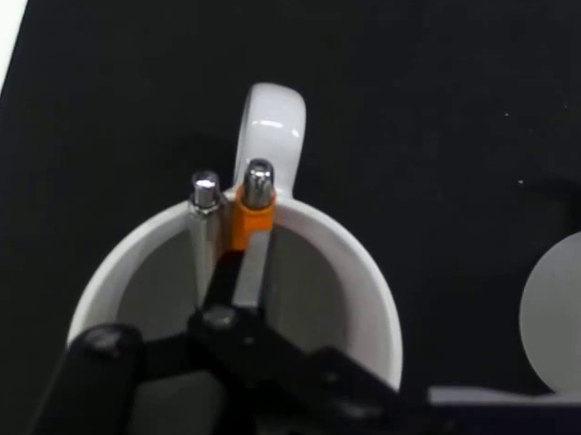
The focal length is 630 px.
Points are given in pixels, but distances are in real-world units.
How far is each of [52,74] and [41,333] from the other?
10.3 cm

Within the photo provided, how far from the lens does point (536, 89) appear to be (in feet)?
0.928

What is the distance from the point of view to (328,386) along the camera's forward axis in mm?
94

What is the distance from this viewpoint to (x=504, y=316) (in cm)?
28.4

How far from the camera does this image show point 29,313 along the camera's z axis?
25.8cm

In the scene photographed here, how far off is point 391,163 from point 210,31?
0.316 ft

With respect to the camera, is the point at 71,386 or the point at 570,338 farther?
the point at 570,338

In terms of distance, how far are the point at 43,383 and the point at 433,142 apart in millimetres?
190

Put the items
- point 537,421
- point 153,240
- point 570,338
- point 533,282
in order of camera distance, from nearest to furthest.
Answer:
point 537,421 < point 153,240 < point 570,338 < point 533,282

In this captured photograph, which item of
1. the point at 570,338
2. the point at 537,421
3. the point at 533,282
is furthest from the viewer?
the point at 533,282

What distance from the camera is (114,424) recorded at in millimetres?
90

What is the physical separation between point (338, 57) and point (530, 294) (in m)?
0.136

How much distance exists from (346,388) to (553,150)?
23.0 centimetres

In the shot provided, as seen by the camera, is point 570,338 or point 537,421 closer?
point 537,421

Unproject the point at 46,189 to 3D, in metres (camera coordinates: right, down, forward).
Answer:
(-0.097, -0.011, 0.257)

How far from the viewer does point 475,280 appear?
28.2cm

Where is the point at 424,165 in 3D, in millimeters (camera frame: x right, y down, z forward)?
(60, -24, 277)

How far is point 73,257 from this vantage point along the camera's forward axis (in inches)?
10.22

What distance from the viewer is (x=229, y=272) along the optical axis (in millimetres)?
138

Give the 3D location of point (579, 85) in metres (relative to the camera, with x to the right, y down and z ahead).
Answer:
(0.136, -0.062, 0.285)

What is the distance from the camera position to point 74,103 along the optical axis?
10.12 inches

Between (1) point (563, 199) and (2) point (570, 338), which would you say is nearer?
(2) point (570, 338)

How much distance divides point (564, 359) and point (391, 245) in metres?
0.083
